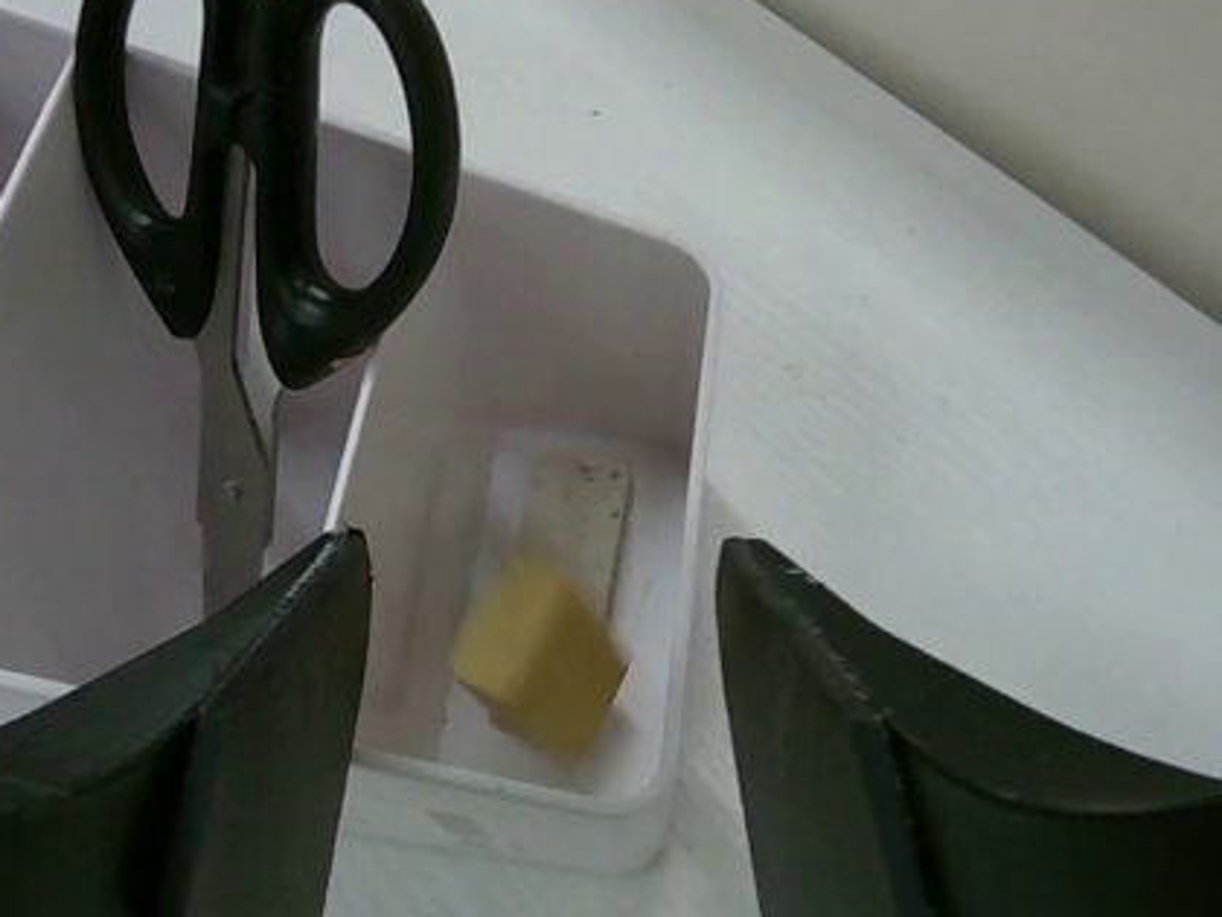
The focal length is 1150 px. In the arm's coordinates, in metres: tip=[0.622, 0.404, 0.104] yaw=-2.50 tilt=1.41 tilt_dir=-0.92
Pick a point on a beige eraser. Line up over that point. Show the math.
Beige eraser: at (536, 653)
Going straight down, the gripper lands at: (563, 694)
Error right in the image ≈ -0.004 m
Error up in the image ≈ 0.004 m
Image right, in the arm's axes = (cos(yaw), sin(yaw)) = (cos(-2.50), sin(-2.50)) = (-0.801, -0.598)
Image up, in the arm's axes = (-sin(yaw), cos(yaw)) = (0.598, -0.801)
Move = error right * image right + error up * image up = -0.004 * (-0.801, -0.598) + 0.004 * (0.598, -0.801) = (0.006, -0.001) m
Goal = tip + move = (0.622, 0.404) + (0.006, -0.001) = (0.628, 0.403) m
Length of the move = sqrt(0.006^2 + (-0.001)^2) = 0.006 m
Lined up already (within 0.02 m)? 0.006 < 0.02, so yes
